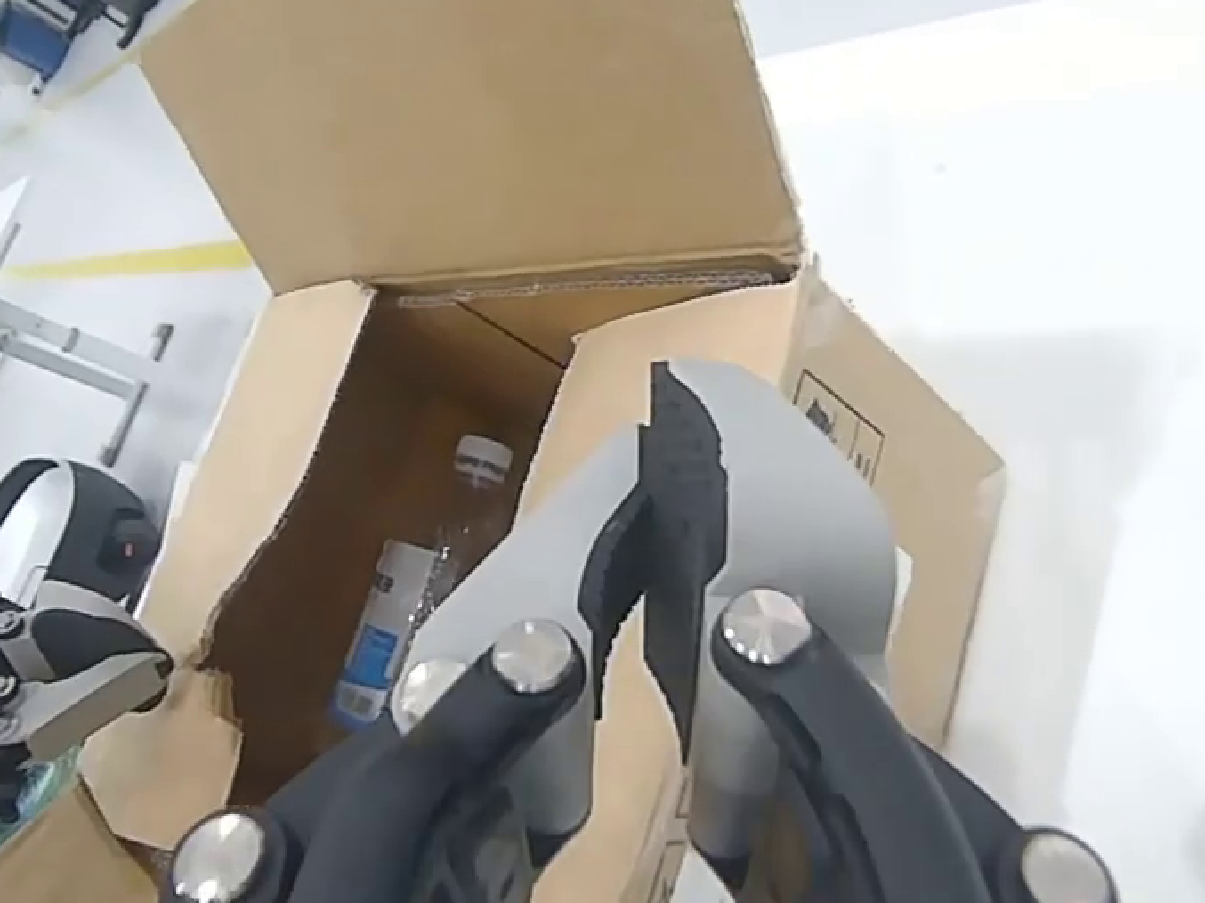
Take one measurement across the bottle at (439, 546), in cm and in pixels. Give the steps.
Physical size ≈ 15.5 cm
Edge pixels: (333, 703), (507, 447)
Size in pixels = √((507 - 333)² + (703 - 447)²) = 310 px
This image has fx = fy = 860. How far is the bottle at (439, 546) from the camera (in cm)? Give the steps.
Depth = focal length × physical size / size in pixels = 860 × 15.5 / 310 = 43.0 cm
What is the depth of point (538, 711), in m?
0.081
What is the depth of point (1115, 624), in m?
0.283
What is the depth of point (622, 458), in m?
0.119
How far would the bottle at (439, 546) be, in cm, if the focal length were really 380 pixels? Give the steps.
Depth = focal length × physical size / size in pixels = 380 × 15.5 / 310 = 19.0 cm
